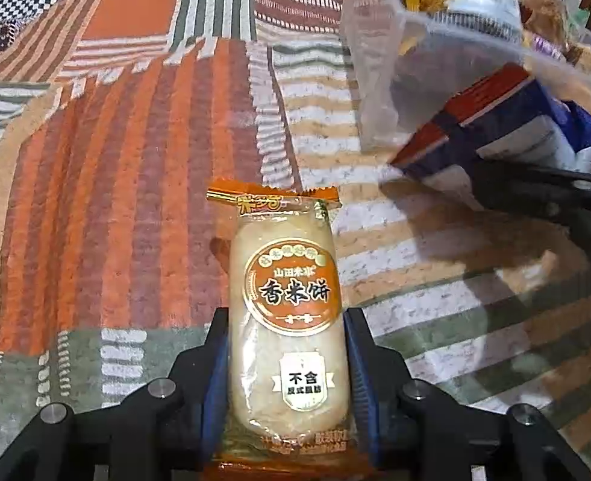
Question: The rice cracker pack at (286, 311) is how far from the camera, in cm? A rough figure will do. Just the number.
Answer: 10

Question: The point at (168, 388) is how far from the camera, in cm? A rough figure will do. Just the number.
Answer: 8

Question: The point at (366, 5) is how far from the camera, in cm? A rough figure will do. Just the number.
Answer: 18

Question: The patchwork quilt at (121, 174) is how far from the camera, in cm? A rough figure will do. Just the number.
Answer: 16

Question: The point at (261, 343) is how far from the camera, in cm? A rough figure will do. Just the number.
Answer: 10

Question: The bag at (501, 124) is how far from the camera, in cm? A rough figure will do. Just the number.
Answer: 10

